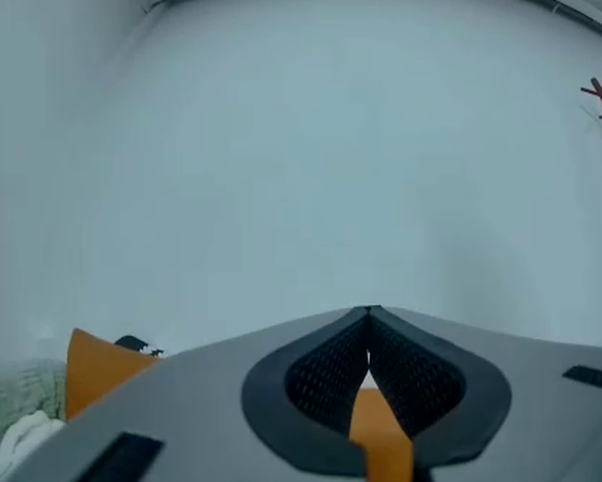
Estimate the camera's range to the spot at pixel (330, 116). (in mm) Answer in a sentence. The spot at pixel (330, 116) appears at a camera distance of 681 millimeters.
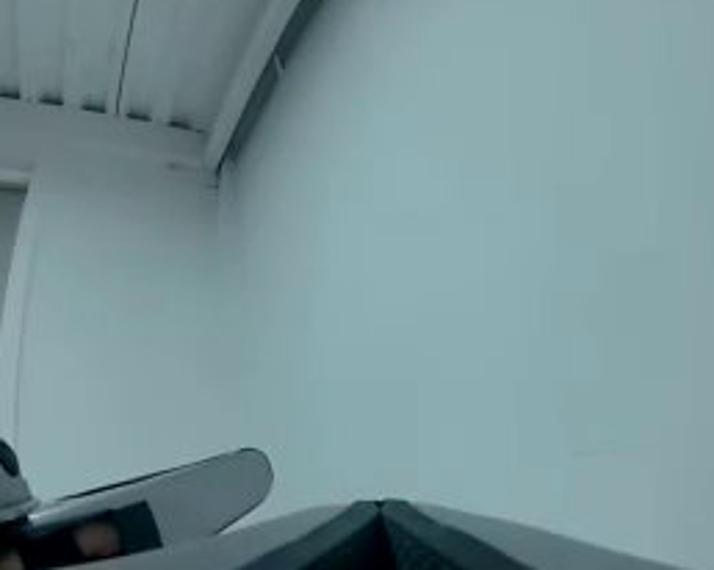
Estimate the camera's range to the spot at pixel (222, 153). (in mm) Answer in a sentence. The spot at pixel (222, 153) appears at a camera distance of 2529 millimeters.
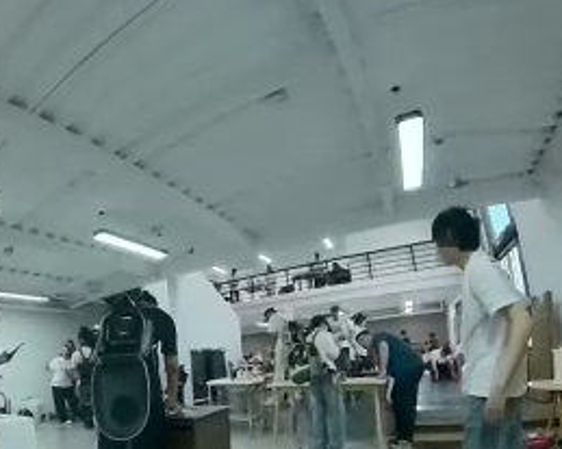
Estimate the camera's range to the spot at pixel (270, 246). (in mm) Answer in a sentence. The spot at pixel (270, 246) appears at a camera distance of 4690 millimeters.
